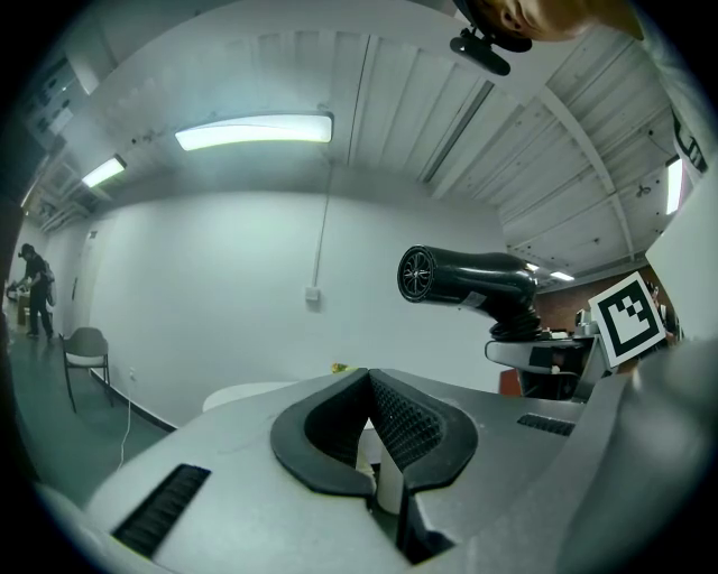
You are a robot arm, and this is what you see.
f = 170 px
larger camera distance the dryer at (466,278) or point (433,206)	Point (433,206)
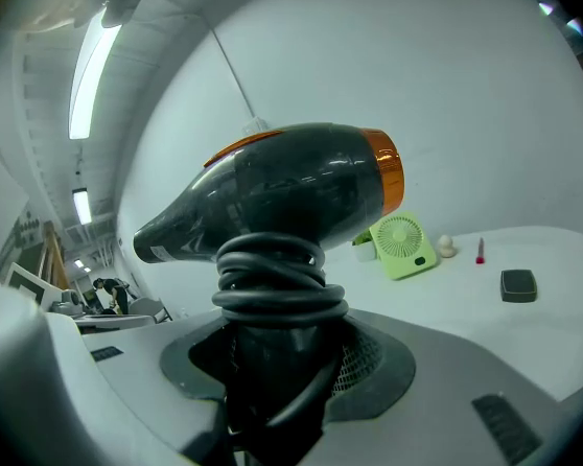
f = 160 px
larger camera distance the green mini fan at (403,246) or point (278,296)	The green mini fan at (403,246)
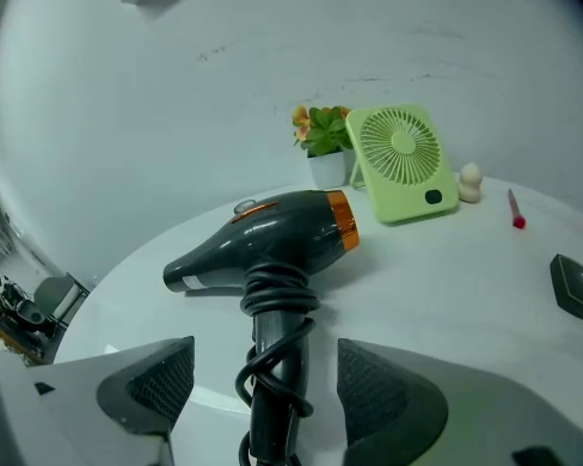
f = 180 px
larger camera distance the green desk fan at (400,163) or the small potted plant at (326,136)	The small potted plant
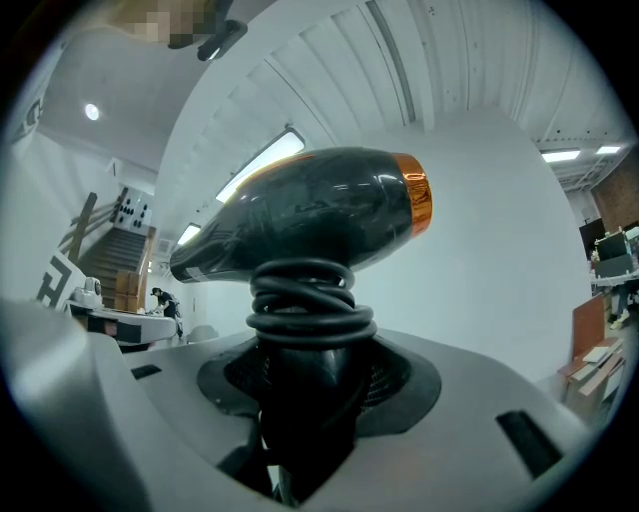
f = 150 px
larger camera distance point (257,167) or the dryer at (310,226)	Point (257,167)
